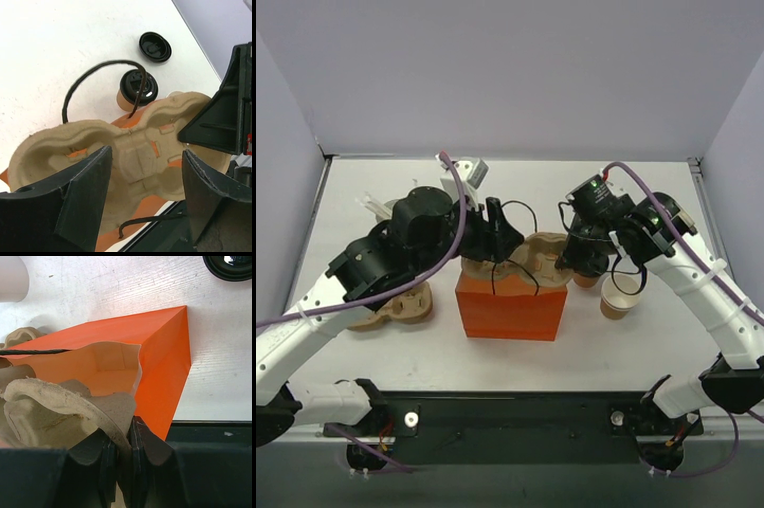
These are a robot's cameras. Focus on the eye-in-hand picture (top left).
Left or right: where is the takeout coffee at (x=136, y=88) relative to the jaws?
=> Left.
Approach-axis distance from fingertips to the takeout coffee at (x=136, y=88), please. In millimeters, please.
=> Approx. 267 millimeters.
